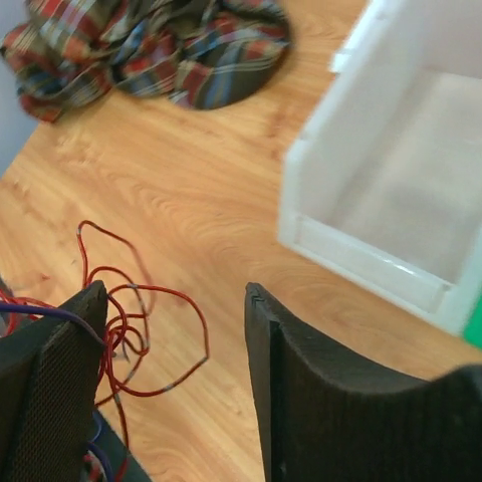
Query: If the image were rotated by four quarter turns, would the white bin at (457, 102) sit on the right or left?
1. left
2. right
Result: 2. right
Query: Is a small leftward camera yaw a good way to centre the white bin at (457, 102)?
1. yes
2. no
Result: 2. no
